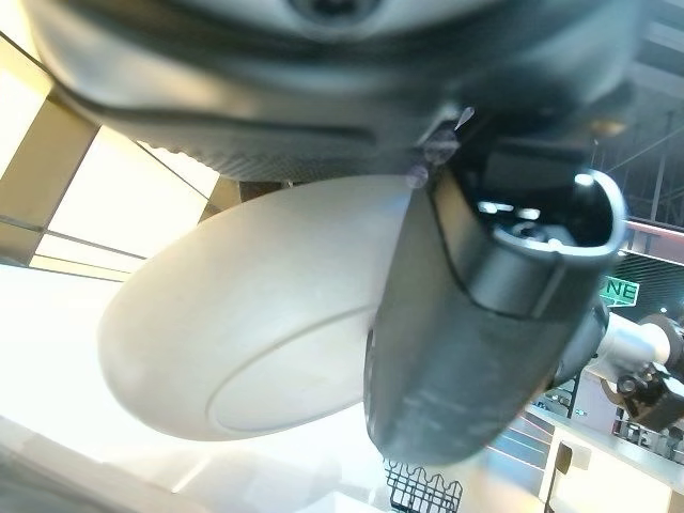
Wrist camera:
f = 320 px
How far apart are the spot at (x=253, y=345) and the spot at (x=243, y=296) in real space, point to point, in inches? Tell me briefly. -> A string stretched from the spot at (x=253, y=345) to the spot at (x=243, y=296) would measure 0.7 in.
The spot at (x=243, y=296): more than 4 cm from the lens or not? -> yes
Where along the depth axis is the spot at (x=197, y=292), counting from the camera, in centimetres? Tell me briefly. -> The camera is separated from the spot at (x=197, y=292) by 8.9 cm.
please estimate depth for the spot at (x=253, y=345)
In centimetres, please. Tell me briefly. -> From the lens, the spot at (x=253, y=345) is about 9.9 cm away.
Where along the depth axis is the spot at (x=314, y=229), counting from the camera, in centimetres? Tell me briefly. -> The spot at (x=314, y=229) sits 8.4 cm from the camera.
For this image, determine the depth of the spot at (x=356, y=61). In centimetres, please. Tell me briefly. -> Looking through the camera, the spot at (x=356, y=61) is about 4.3 cm away.
